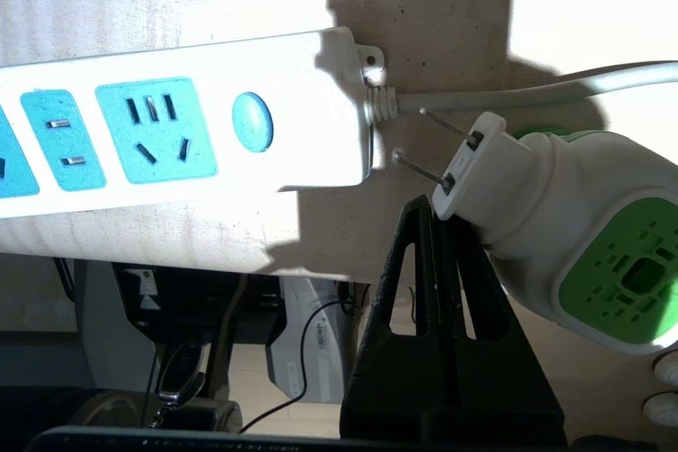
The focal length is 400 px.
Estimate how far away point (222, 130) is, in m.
0.145
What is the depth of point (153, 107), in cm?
14.2
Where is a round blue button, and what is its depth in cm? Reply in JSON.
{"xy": [252, 121], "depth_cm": 14.2}
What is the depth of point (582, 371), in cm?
118.9
